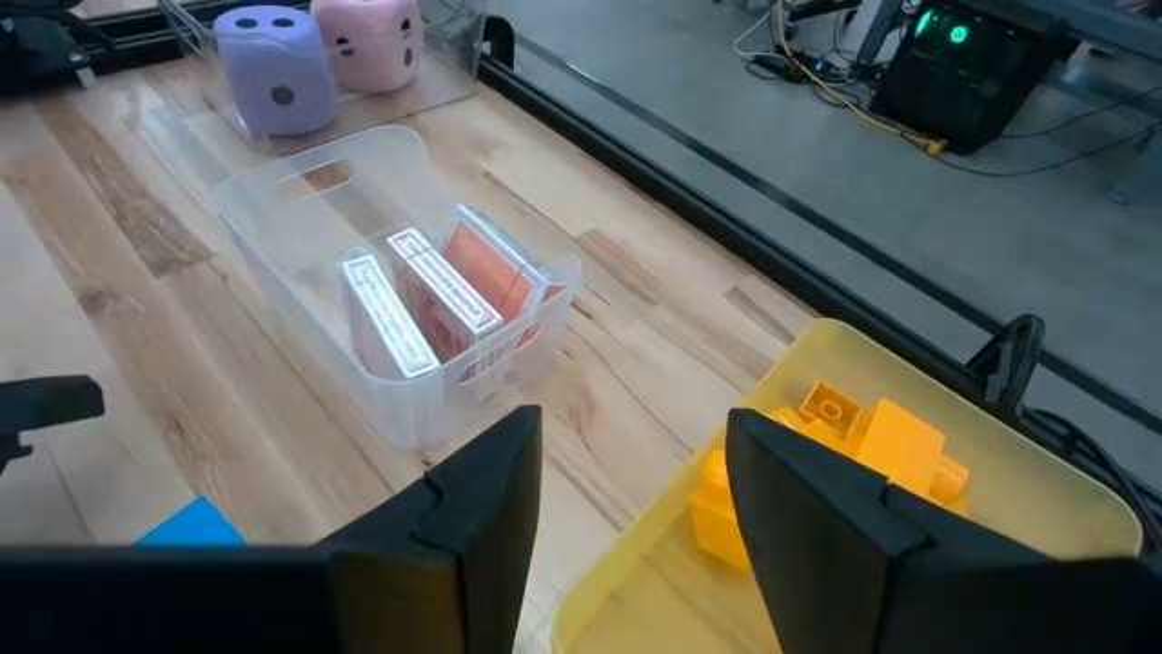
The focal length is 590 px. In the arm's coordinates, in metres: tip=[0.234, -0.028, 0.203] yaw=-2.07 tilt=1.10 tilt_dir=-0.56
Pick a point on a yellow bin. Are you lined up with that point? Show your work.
Yellow bin: at (659, 600)
Where the gripper would land if lowered straight down: below the image
Error right in the image ~ 0.053 m
Error up in the image ~ 0.043 m
Image right, in the arm's axes = (cos(yaw), sin(yaw)) = (cos(-2.07), sin(-2.07)) = (-0.479, -0.878)
Image up, in the arm's axes = (-sin(yaw), cos(yaw)) = (0.878, -0.479)
Move = error right * image right + error up * image up = 0.053 * (-0.479, -0.878) + 0.043 * (0.878, -0.479) = (0.012, -0.067) m
New position = tip + move = (0.234, -0.028) + (0.012, -0.067) = (0.246, -0.095) m
Length of the move = sqrt(0.012**2 + (-0.067)**2) = 0.068 m
Lined up (within 0.02 m)? 0.068 >= 0.02, so no
